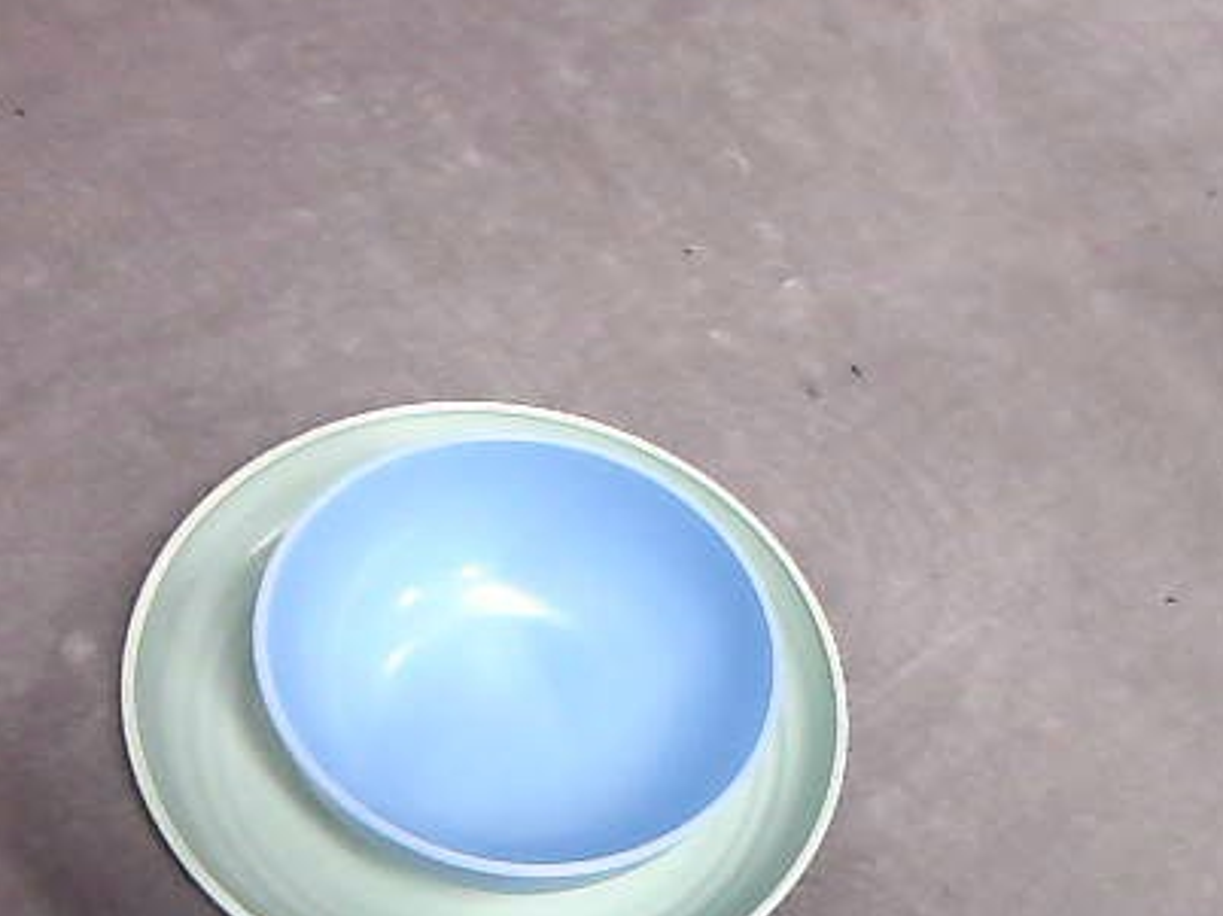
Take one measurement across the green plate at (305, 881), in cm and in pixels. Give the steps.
Actual size ≈ 20.2 cm
Opposite edges: (123, 709), (844, 709)
Size in the image = 844 - 123 = 721 px
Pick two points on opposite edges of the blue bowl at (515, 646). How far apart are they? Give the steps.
Actual size ≈ 14.0 cm
Opposite edges: (257, 658), (774, 658)
Size in the image = 774 - 257 = 517 px
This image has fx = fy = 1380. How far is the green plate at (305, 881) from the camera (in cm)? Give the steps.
Distance = focal length × actual size / size in the image = 1380 × 20.2 / 721 = 38.7 cm
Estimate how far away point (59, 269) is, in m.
0.46
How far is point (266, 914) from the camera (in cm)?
34.7
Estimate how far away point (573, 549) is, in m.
0.42
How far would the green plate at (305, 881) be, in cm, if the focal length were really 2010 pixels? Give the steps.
Distance = focal length × actual size / size in the image = 2010 × 20.2 / 721 = 56.3 cm
